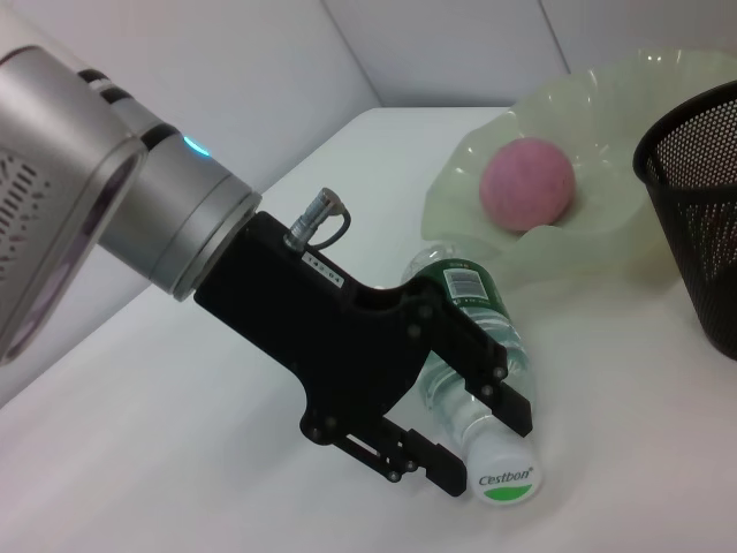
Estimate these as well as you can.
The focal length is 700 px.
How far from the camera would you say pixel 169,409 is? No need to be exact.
0.59 m
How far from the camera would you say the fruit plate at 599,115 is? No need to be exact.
0.53 m
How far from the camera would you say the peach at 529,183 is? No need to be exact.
0.47 m
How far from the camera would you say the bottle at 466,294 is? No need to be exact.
0.39 m
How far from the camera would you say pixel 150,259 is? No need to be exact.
0.27 m
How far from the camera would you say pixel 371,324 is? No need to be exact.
0.28 m
